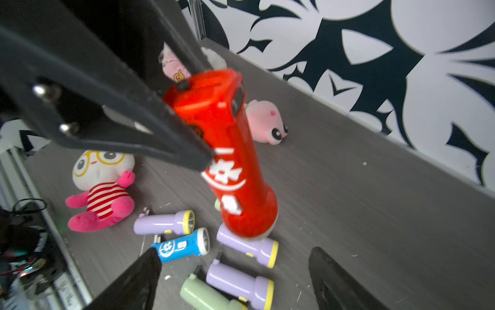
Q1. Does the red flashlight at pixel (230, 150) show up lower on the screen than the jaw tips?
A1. no

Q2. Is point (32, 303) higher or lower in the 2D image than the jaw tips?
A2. lower

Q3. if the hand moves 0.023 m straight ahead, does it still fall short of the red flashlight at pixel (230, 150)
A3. no

